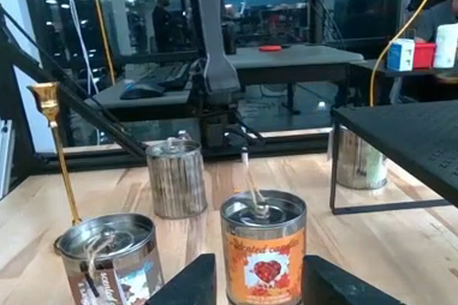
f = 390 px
<question>For alignment with the silver tin at <113, 287>, would you move the gripper left or right?</question>
<answer>left</answer>
<question>How far are the pincers' tips from the gold candle stick holder at <43, 89>? No need to be exact.</question>
<answer>I estimate 387 millimetres.</answer>
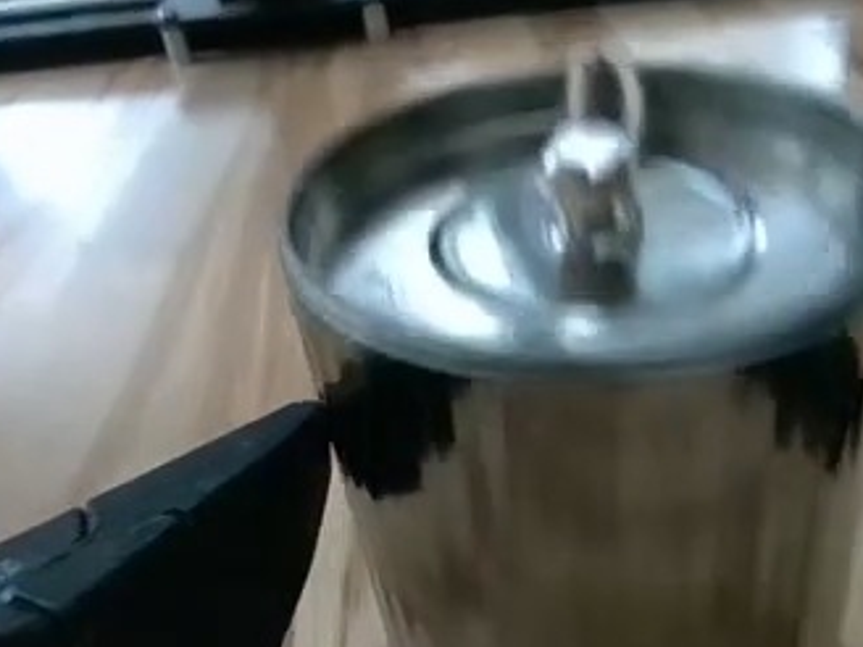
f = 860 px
<question>How far are the pincers' tips from the silver tin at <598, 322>? No need to be exact.</question>
<answer>I estimate 39 millimetres.</answer>
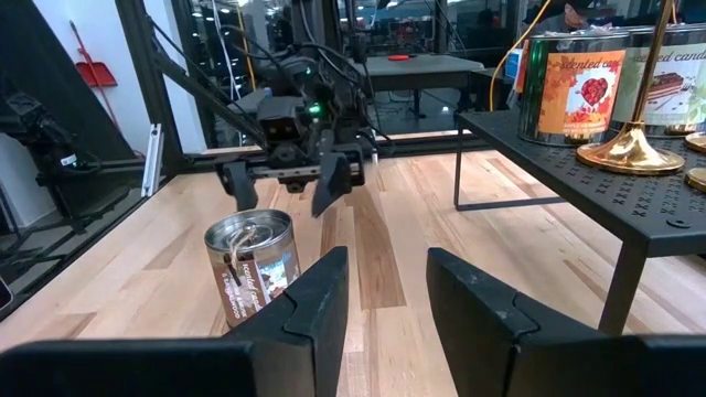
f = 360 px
<question>How far are the pincers' tips from the tin at <250, 247>? No need to be exact.</question>
<answer>I estimate 202 millimetres.</answer>
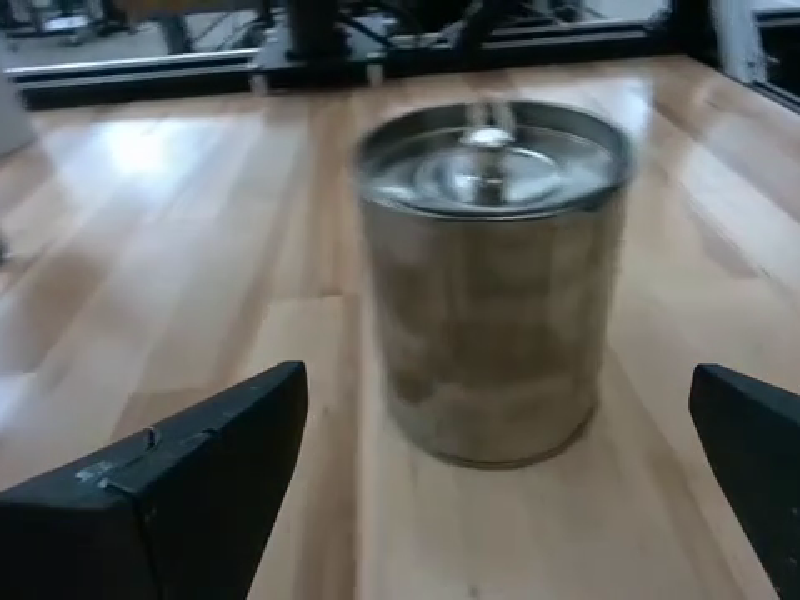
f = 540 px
<question>How far are the pincers' tips from the knobbed lid? No need to be exact.</question>
<answer>I estimate 64 millimetres.</answer>
